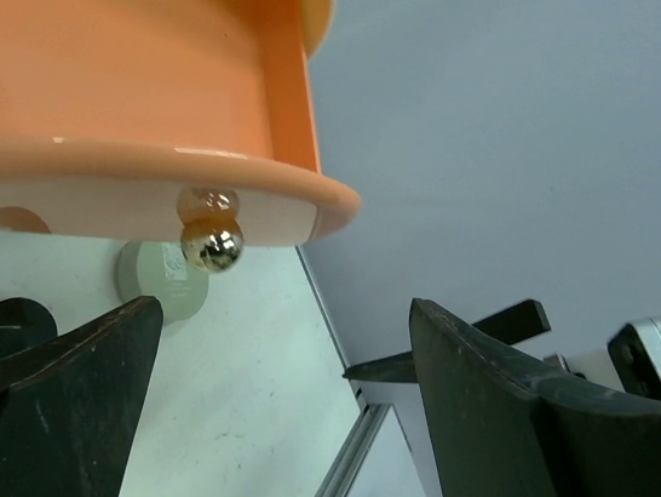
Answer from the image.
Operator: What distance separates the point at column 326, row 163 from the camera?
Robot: 62.4 cm
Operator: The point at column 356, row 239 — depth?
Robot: 64.5 cm
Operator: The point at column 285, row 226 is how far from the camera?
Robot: 18.8 cm
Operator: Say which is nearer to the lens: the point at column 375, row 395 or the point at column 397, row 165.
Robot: the point at column 397, row 165
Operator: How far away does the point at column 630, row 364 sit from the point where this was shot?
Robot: 25.5 cm
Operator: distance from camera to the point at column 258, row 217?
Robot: 17.1 cm
